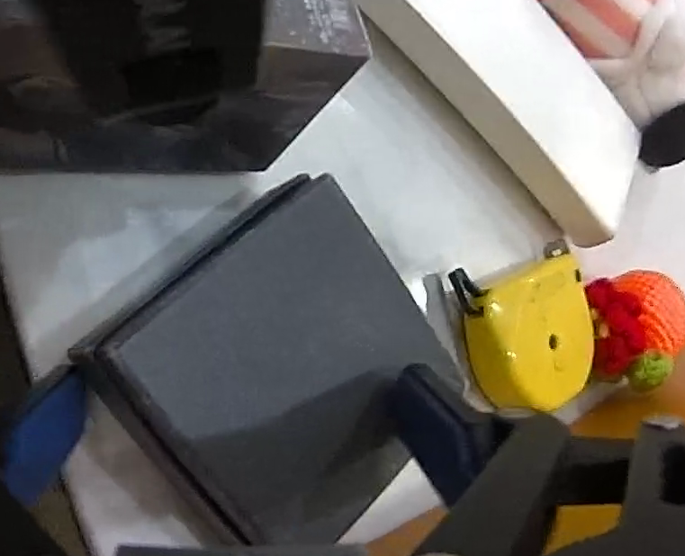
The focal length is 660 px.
distance from camera to the flat grey box @ (271,362) (centimeters)	14.6
distance from camera to pixel (161,360) (centimeters)	13.2
distance from camera to pixel (426,390) (centimeters)	12.9
